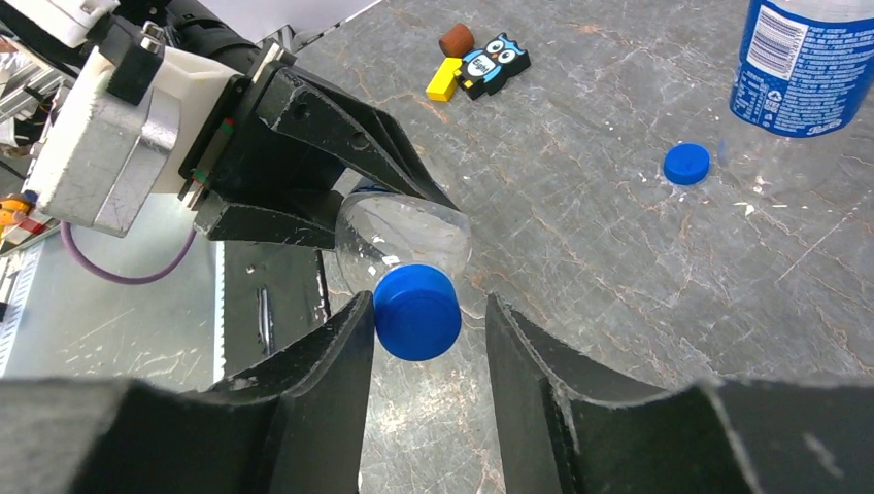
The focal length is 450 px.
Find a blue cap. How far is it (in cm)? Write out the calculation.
Pixel: (413, 295)
Edges: (415, 264), (420, 360)
Apparent span = sqrt((420 - 415)^2 + (360 - 264)^2) = 96 px
Actual span: about 3.2 cm
Depth = focal length * actual span / apparent span = 450 * 3.2 / 96 = 15.0 cm
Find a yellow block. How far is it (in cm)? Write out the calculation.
Pixel: (441, 87)
Edges: (434, 99), (458, 59)
Apparent span = sqrt((458 - 434)^2 + (99 - 59)^2) = 47 px
Actual span: about 5.2 cm
Depth = focal length * actual span / apparent span = 450 * 5.2 / 47 = 49.8 cm
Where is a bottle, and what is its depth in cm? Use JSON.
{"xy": [402, 234], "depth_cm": 18.7}
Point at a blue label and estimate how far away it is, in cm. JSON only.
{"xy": [805, 71], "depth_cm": 21.4}
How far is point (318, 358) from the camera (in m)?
0.09
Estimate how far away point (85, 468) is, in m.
0.03
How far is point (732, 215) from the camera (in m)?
0.31
